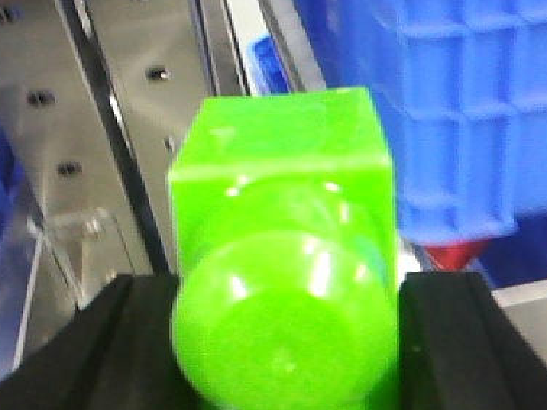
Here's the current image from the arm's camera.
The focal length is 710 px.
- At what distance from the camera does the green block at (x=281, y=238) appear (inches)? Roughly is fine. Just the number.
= 4
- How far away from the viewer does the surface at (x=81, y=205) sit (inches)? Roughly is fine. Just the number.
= 16
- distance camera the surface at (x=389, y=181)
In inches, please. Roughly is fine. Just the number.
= 4
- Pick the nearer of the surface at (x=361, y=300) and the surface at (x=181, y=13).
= surface at (x=361, y=300)
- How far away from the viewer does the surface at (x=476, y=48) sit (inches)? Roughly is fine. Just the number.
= 13
